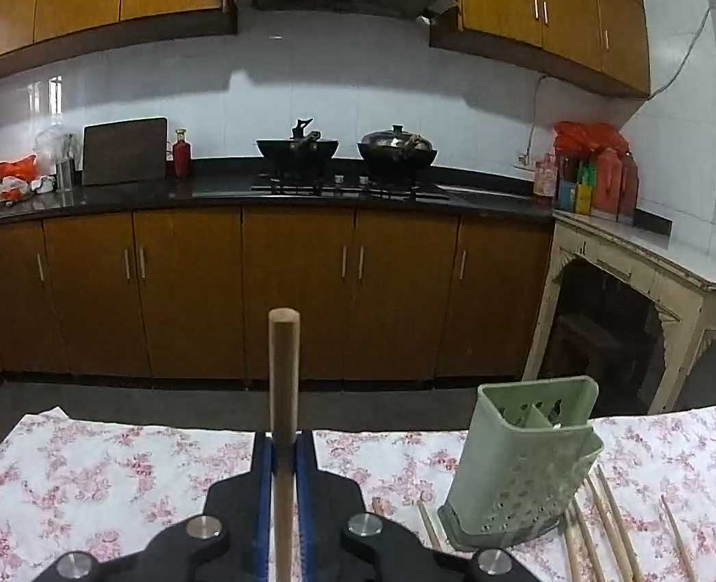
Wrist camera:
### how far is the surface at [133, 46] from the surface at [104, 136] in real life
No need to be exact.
Just about 0.5 metres.

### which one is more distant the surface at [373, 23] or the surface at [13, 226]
The surface at [373, 23] is more distant.

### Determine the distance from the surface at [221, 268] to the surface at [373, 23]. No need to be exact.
About 1.4 metres.

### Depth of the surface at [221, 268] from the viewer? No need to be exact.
Close to 1.4 metres.

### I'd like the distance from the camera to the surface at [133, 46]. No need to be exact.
It's roughly 1.5 metres from the lens.

